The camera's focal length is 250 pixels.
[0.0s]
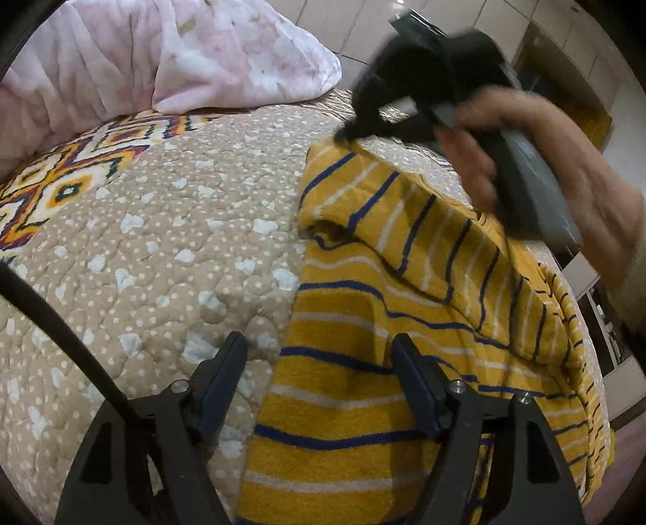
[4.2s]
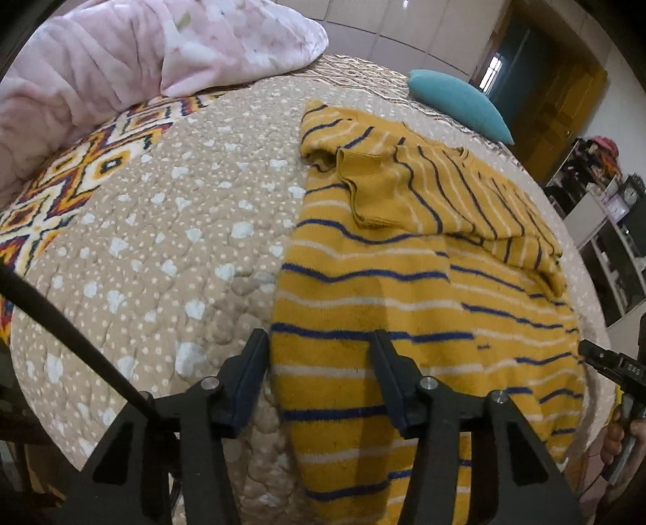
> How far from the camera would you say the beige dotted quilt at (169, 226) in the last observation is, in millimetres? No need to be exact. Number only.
152
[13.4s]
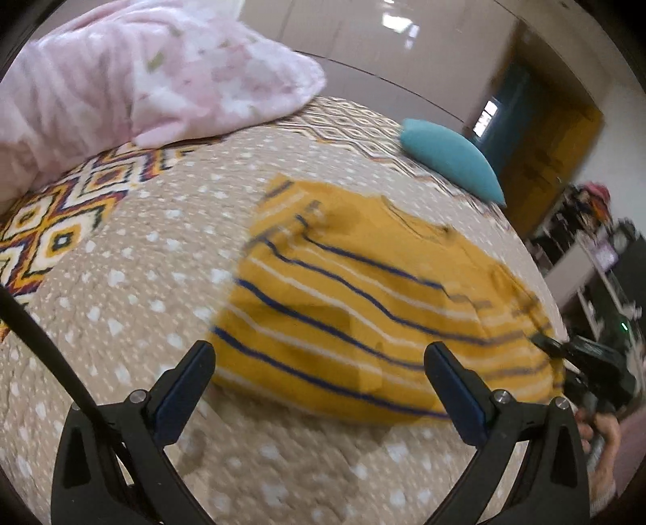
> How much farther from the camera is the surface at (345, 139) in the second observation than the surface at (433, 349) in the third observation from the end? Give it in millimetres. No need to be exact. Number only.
96
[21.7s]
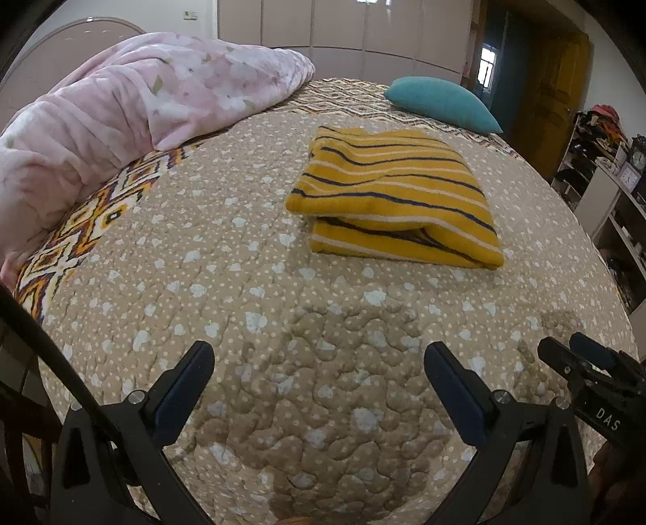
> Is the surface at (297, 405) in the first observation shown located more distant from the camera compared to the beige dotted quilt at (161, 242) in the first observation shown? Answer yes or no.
no
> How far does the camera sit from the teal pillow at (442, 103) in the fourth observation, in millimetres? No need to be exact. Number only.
590
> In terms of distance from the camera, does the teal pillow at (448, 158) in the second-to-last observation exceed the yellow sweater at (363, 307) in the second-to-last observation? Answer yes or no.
yes
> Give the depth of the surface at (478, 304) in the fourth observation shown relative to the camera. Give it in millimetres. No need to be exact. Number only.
189
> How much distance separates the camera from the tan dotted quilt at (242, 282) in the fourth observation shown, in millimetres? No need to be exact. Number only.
197
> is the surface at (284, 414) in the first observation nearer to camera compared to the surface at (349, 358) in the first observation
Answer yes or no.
yes
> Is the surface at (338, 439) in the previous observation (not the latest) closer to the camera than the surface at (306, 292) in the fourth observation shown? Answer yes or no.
yes
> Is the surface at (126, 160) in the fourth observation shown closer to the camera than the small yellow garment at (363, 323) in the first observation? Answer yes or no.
no
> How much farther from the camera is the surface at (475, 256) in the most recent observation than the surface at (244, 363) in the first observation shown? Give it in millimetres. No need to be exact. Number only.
103
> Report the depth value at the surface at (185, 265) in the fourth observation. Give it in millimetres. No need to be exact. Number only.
205
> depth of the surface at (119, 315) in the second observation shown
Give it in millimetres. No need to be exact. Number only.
103
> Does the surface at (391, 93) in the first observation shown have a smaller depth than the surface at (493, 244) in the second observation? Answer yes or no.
yes
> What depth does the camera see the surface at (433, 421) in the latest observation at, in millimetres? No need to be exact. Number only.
129
